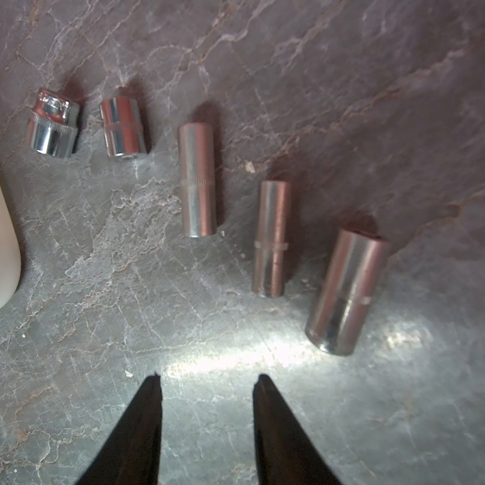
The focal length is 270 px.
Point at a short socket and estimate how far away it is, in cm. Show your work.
Position in the image: (120, 115)
Edge pixels: (104, 131), (142, 124)
Size in the image = sqrt((142 - 104)^2 + (131 - 124)^2) = 39 px
Real size: about 1.9 cm
Depth = focal length * real size / size in the image = 270 * 1.9 / 39 = 13.2 cm
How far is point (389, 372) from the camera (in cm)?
12.0
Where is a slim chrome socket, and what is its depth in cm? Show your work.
Position in the image: (271, 245)
Edge pixels: (268, 297), (275, 181)
Size in the image = sqrt((275 - 268)^2 + (297 - 181)^2) = 116 px
Real size: about 4.7 cm
Depth = focal length * real size / size in the image = 270 * 4.7 / 116 = 10.9 cm
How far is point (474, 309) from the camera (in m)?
0.106
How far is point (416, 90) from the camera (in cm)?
10.3
